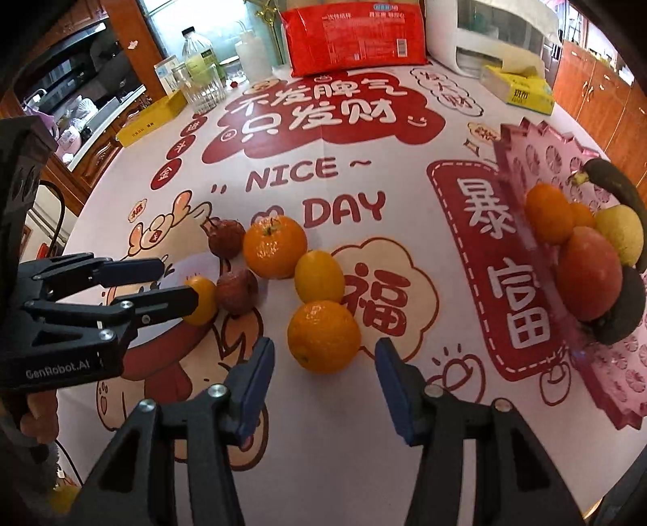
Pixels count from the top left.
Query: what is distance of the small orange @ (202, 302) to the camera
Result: 15.3cm
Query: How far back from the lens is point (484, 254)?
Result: 16.3cm
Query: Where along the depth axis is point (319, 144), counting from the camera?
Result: 24.3cm
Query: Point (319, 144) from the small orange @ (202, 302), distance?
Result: 20.2cm
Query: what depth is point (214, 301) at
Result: 16.0cm
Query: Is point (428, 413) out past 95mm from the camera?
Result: no
